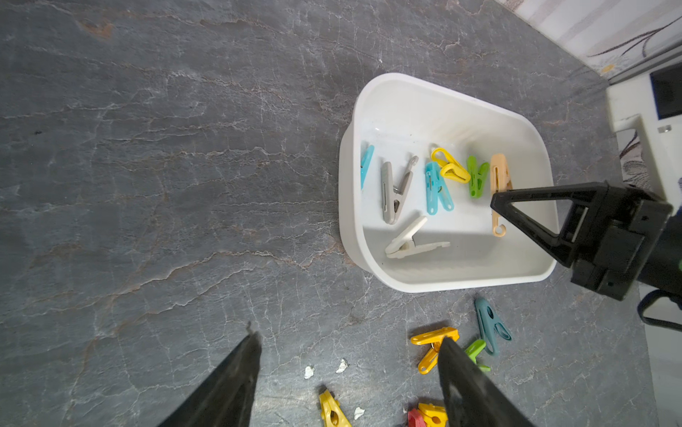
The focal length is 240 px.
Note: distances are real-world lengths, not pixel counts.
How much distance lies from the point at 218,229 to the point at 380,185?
6.01 inches

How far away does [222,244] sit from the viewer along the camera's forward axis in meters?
0.18

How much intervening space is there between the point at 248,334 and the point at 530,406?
0.35 m

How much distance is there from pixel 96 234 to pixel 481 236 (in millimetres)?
360

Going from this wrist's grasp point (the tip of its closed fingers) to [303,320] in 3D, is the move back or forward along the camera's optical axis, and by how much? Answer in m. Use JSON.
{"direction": "forward", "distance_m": 0.106}

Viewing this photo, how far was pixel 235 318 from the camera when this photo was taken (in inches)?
7.14

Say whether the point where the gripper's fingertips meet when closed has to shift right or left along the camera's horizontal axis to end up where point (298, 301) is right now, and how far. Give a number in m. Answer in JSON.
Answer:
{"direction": "left", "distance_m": 0.041}

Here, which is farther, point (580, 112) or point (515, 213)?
point (580, 112)

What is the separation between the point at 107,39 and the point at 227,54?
3.09 inches

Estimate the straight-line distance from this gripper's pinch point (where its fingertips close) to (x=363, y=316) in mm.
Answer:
135

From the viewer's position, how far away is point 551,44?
17.60 inches

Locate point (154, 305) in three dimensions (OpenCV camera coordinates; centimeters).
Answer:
(-13.2, 6.0, 16.3)

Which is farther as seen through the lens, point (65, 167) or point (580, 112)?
point (580, 112)

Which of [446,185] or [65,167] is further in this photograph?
[446,185]

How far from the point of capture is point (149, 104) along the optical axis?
0.18 meters

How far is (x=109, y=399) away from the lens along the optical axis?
0.15 metres

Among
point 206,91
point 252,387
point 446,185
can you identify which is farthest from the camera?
point 446,185

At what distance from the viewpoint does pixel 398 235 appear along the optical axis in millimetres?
247

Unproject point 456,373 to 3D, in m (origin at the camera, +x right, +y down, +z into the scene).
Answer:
(0.034, 0.046, 0.073)

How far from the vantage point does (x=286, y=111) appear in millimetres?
221

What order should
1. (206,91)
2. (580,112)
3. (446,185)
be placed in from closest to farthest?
(206,91)
(446,185)
(580,112)

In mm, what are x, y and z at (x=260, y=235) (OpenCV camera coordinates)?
(-71, 18, 197)

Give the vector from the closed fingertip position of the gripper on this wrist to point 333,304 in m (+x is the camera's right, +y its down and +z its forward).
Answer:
(-0.012, 0.028, 0.118)

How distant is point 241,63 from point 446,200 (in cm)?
24.2

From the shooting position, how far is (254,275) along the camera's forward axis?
191 millimetres

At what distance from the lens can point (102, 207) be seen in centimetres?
15.9

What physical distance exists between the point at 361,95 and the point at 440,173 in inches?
5.13
